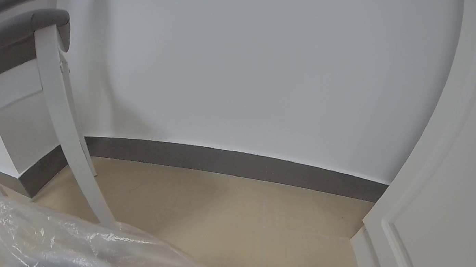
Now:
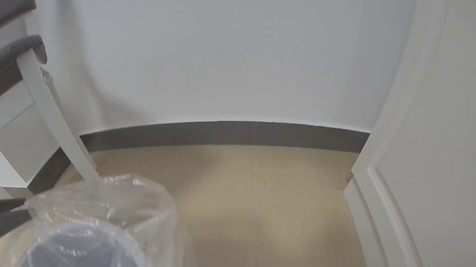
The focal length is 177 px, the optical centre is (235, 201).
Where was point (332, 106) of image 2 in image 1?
[348, 152]
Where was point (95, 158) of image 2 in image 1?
[96, 164]
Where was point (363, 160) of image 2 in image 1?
[378, 213]
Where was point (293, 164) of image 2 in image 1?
[302, 205]
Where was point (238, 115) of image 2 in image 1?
[253, 148]
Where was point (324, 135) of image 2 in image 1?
[336, 179]
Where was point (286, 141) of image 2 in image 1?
[297, 181]
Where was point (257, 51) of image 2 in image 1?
[286, 87]
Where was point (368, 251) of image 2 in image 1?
out of view
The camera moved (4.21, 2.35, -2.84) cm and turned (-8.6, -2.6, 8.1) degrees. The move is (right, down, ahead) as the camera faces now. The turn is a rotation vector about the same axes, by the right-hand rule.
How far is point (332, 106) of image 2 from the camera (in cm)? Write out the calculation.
Same point in image 1: (348, 152)
Lens distortion: too large to triangulate
Depth ≈ 46.9 cm
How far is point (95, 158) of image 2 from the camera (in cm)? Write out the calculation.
Same point in image 1: (96, 164)
Lens distortion: too large to triangulate
Depth ≈ 60.4 cm
